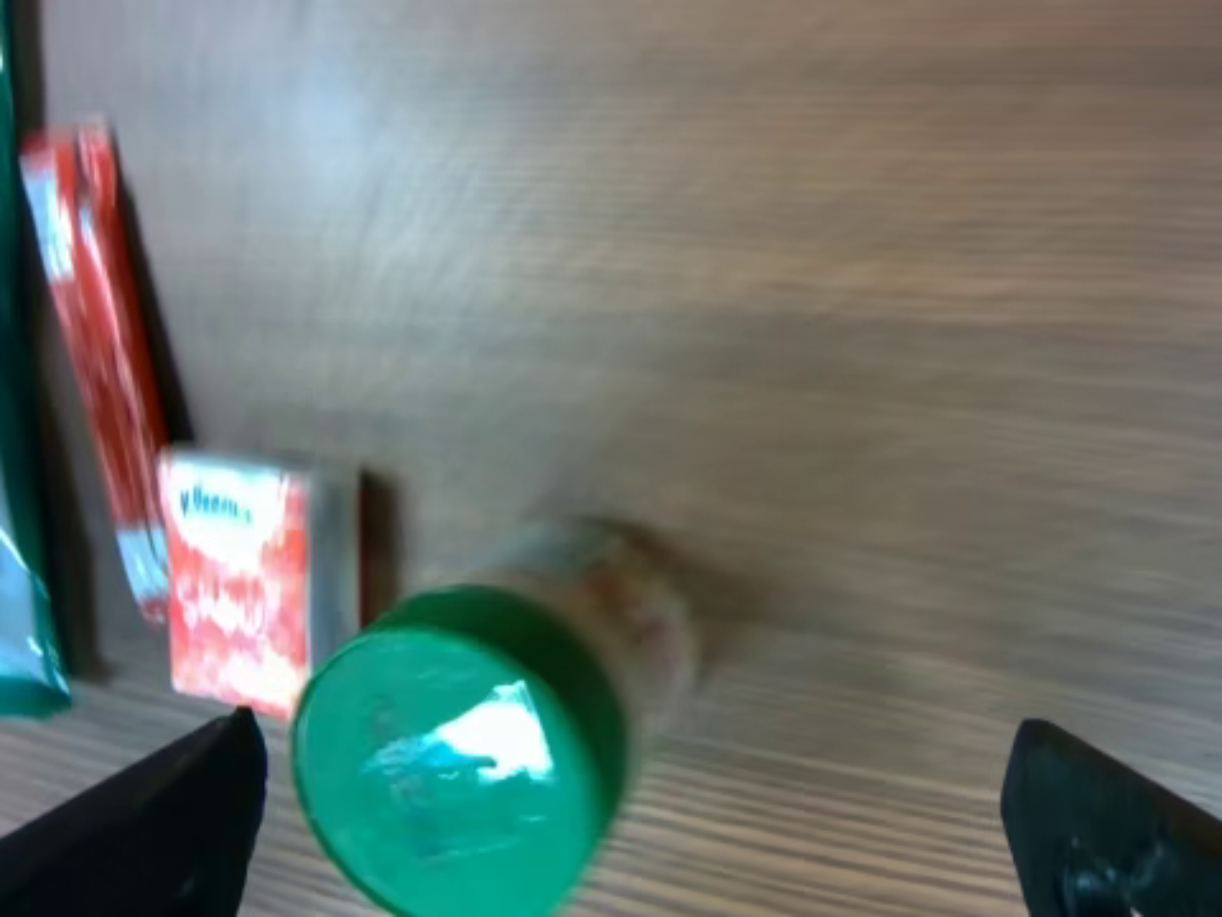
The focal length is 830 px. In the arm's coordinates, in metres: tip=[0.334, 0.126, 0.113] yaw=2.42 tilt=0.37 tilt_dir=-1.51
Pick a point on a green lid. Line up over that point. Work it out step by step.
Green lid: pixel (456, 737)
Where the gripper would land: (762, 513)
Offset right in the image ≈ -0.046 m
Offset up in the image ≈ -0.027 m
Image right, in the arm's axes = (cos(yaw), sin(yaw)) = (cos(2.42), sin(2.42)) = (-0.751, 0.661)
Image up, in the arm's axes = (-sin(yaw), cos(yaw)) = (-0.661, -0.751)
Move = offset right · image right + offset up · image up = -0.046 · (-0.751, 0.661) + (-0.027) · (-0.661, -0.751) = (0.052, -0.010) m
Goal = tip + move = (0.334, 0.126) + (0.052, -0.010) = (0.386, 0.116) m
Distance to move = √(0.052² + (-0.010)²) = 0.053 m
Lined up before moving (within 0.02 m)? 0.053 ≥ 0.02, so no
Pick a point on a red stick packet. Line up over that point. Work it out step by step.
Red stick packet: pixel (67, 156)
Where the gripper would land: (762, 513)
Offset right in the image ≈ -0.216 m
Offset up in the image ≈ 0.097 m
Image right, in the arm's axes = (cos(yaw), sin(yaw)) = (cos(2.42), sin(2.42)) = (-0.751, 0.661)
Image up, in the arm's axes = (-sin(yaw), cos(yaw)) = (-0.661, -0.751)
Move = offset right · image right + offset up · image up = -0.216 · (-0.751, 0.661) + 0.097 · (-0.661, -0.751) = (0.098, -0.216) m
Goal = tip + move = (0.334, 0.126) + (0.098, -0.216) = (0.432, -0.090) m
Distance to move = √(0.098² + (-0.216)²) = 0.237 m
Lined up before moving (within 0.02 m)? 0.237 ≥ 0.02, so no
